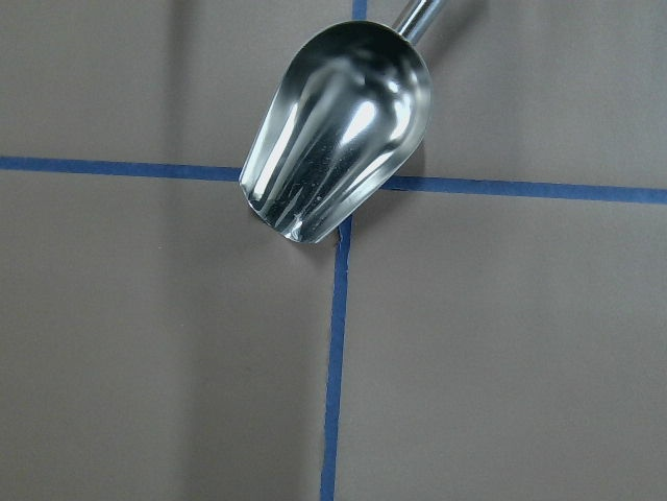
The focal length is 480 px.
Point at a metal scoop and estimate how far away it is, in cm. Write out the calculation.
Position in the image: (348, 114)
Opposite edges: (290, 238), (389, 29)
Apparent size = √((389 - 290)² + (238 - 29)²) = 231 px
True size ≈ 14.7 cm
Distance from the camera = focal length · true size / apparent size = 480 · 14.7 / 231 = 30.5 cm
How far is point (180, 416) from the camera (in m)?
0.35
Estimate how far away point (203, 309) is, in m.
0.35
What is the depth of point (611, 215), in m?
0.33
